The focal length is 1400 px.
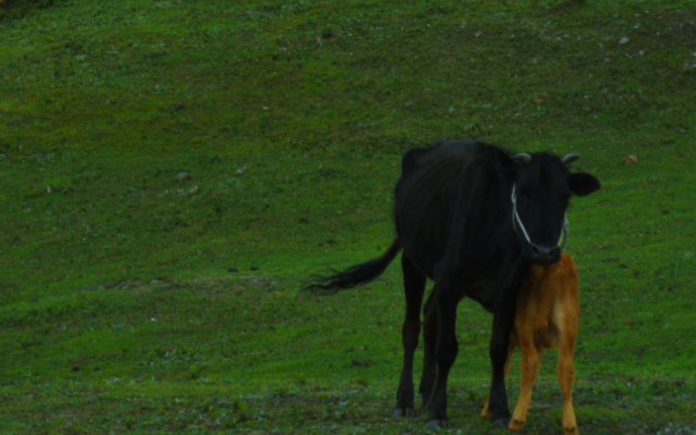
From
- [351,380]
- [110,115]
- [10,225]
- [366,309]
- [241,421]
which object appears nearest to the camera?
[241,421]

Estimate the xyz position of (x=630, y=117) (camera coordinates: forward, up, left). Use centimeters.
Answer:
(3855, 274, -769)

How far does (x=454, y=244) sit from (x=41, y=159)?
24713mm

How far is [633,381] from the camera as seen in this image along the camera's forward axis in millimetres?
19898

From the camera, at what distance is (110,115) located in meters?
41.0

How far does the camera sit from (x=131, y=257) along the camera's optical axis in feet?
108

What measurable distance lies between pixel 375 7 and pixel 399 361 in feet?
81.9

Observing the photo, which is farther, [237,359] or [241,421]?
[237,359]

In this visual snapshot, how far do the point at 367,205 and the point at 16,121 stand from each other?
488 inches

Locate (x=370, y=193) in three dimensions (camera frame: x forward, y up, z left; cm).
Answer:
(3512, 60, -56)

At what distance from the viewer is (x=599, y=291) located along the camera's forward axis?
27400mm

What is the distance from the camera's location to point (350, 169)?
120ft

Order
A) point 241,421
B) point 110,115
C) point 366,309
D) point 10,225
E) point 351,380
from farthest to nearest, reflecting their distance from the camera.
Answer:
point 110,115, point 10,225, point 366,309, point 351,380, point 241,421

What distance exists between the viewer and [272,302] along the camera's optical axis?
27.4m

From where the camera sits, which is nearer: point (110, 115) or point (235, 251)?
point (235, 251)

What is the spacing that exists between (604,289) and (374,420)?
12.0 meters

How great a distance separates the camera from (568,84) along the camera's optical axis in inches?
1575

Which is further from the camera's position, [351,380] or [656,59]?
[656,59]

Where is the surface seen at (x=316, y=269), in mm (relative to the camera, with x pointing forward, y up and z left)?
(29912, -1088, 679)

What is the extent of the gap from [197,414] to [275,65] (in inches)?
1054

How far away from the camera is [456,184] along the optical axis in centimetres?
1635

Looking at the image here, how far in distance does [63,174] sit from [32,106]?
526 centimetres

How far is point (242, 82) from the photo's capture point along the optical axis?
4230 centimetres
